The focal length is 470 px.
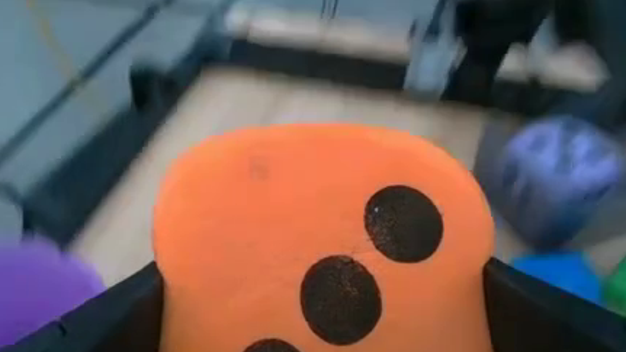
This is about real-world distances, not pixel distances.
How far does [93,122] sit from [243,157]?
1.970 metres

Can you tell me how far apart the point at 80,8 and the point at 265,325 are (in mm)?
2950

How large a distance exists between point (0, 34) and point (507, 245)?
106.01 inches

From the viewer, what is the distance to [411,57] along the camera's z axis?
2.205ft

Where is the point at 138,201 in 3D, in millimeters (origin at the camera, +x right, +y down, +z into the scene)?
(-185, 27, 484)

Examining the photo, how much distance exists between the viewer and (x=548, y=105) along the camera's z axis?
0.595 meters

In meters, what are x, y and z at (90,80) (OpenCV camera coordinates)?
(-1.003, -0.429, 2.051)

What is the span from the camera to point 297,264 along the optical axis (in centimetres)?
9.1

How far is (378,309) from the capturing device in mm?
91

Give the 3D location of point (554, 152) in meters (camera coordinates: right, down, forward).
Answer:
(0.215, -0.021, 0.442)

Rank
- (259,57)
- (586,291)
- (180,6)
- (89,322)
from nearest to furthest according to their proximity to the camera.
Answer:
(89,322), (586,291), (259,57), (180,6)

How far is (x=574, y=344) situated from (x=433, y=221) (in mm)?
32

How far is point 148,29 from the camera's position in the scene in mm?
2412

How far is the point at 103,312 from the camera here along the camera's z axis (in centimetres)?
7.5

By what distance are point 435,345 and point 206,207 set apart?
0.167ft

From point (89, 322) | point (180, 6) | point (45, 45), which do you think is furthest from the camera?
point (180, 6)

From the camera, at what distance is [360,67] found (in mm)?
665

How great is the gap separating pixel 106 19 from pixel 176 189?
2.749 metres

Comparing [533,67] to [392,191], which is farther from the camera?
[533,67]

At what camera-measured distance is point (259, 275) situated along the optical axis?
8.9cm

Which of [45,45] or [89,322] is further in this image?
[45,45]

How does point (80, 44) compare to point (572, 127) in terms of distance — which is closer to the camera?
point (572, 127)

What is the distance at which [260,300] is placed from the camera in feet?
0.290
